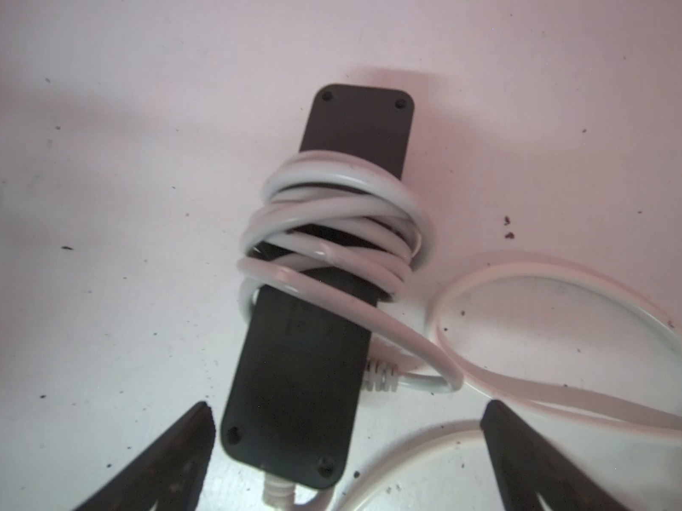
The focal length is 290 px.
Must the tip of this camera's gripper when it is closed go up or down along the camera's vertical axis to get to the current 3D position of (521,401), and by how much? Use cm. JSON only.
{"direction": "down", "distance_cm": 2.2}

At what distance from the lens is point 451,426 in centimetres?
15.6

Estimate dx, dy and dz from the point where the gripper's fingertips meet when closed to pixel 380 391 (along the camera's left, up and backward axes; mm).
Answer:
(-20, -22, -68)

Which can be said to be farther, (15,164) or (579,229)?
(15,164)

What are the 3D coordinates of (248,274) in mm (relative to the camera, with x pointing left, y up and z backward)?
(35, -7, -109)

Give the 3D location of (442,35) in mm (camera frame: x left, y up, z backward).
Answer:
(-65, 132, -182)

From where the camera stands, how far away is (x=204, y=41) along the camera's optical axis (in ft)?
0.678

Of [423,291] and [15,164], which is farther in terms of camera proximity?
[15,164]

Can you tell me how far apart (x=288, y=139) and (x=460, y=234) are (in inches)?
4.82

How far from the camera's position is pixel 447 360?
11.2 cm

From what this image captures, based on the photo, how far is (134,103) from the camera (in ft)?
0.685

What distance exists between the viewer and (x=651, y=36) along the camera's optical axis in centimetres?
16.5

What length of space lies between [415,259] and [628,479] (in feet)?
0.493

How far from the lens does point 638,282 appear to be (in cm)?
15.1

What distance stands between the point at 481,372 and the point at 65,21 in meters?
0.380

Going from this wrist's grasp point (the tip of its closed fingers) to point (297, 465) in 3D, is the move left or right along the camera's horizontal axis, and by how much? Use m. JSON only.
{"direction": "left", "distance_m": 0.018}

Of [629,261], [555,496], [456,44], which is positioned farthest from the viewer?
[456,44]

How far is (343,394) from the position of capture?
106mm

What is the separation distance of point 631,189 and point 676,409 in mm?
108

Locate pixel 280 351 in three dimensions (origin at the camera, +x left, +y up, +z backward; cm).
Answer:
(2.3, -3.5, -11.1)

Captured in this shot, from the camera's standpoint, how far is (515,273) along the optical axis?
0.157 metres

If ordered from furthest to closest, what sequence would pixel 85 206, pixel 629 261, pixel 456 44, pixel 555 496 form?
pixel 85 206 → pixel 456 44 → pixel 629 261 → pixel 555 496

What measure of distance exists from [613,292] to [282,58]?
0.239m

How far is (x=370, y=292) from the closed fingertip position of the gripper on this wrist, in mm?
43

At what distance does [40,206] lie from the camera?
0.210 meters

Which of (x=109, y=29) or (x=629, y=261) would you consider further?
(x=109, y=29)

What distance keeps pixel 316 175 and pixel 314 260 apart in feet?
0.102
